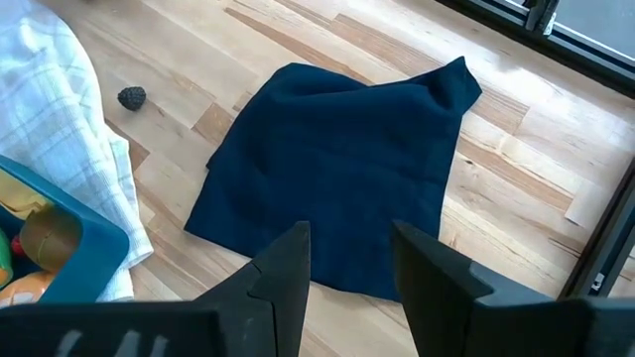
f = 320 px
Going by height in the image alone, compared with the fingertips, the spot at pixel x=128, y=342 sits lower.
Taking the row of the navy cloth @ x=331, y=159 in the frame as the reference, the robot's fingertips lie below it.
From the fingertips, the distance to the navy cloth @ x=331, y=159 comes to 8 in.
